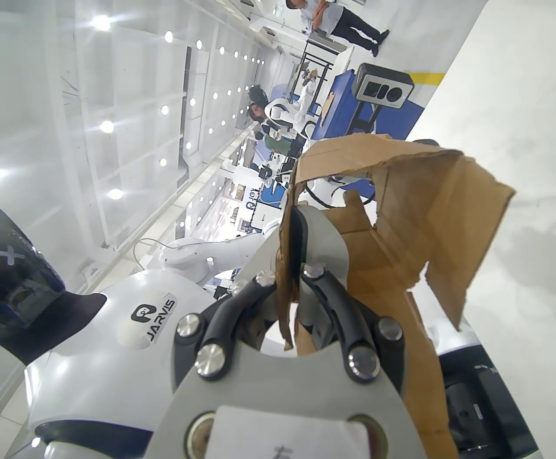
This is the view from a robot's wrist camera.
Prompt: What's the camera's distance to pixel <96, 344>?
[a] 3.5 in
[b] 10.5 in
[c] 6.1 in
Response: b

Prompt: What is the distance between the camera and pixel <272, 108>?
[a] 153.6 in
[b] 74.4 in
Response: b

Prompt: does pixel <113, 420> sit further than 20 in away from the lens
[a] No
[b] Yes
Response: a

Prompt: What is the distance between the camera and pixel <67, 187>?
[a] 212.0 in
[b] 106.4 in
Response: b

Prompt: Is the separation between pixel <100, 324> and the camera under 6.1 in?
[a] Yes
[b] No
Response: b

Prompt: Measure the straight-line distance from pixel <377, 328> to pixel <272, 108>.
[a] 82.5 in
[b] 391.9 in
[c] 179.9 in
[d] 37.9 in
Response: a

